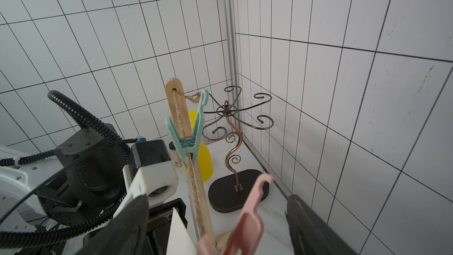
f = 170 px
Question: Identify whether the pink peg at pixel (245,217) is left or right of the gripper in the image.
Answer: right

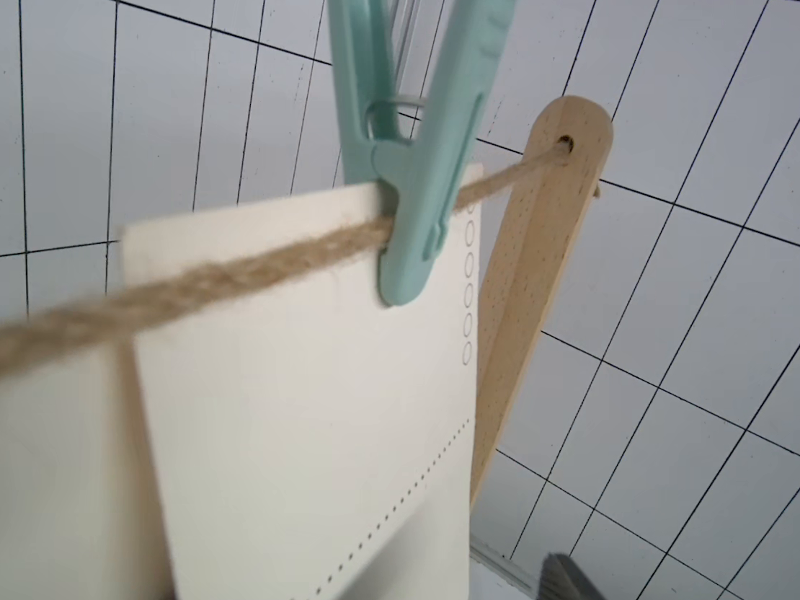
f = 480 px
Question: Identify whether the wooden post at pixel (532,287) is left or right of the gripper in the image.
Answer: right

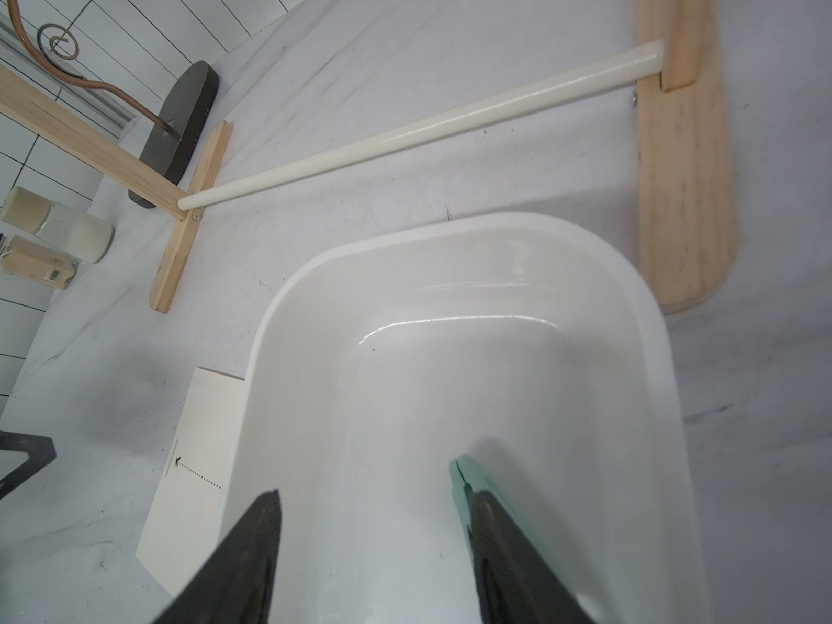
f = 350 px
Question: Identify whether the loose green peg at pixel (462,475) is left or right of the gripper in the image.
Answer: right

